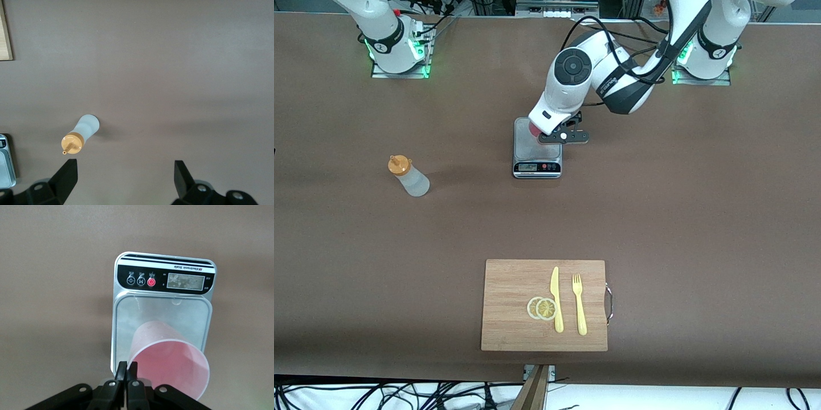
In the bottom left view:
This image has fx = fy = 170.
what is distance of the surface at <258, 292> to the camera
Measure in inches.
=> Approx. 10.8 inches
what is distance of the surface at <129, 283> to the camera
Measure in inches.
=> Approx. 9.3 inches
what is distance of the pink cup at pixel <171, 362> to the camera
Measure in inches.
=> Approx. 8.3 inches
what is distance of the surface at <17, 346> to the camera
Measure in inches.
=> Approx. 10.8 inches
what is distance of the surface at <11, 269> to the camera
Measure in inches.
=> Approx. 9.3 inches
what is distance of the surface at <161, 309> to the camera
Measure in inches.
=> Approx. 9.4 inches
